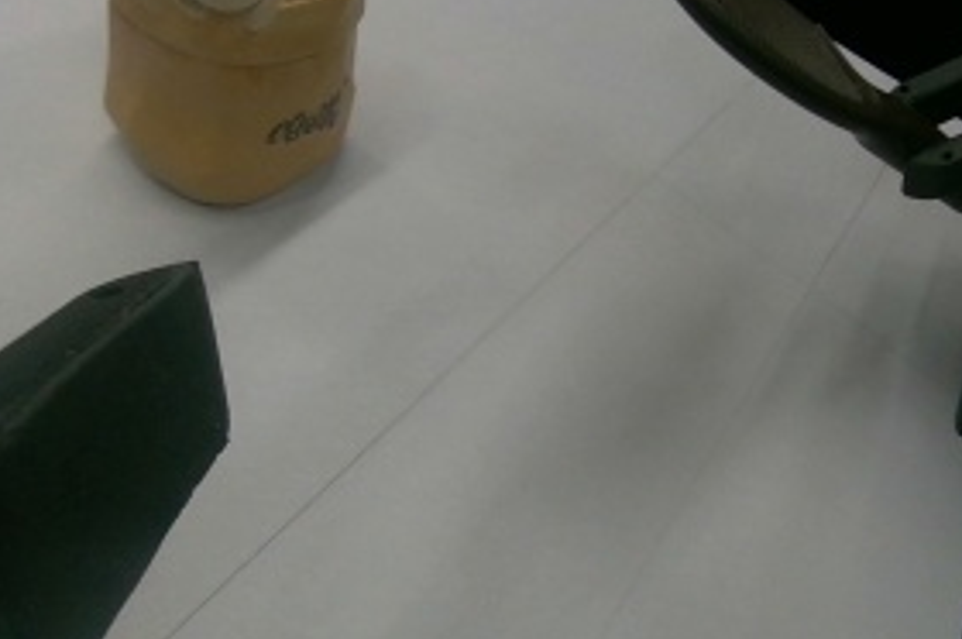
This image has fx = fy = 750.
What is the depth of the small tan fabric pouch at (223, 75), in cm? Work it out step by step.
Real span: about 7.8 cm
Edge pixels: (108, 75), (352, 75)
Apparent span = 352 - 108 = 244 px
Depth = focal length * real span / apparent span = 750 * 7.8 / 244 = 24.0 cm
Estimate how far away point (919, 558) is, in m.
0.278
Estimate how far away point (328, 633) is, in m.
0.201
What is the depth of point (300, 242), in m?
0.272
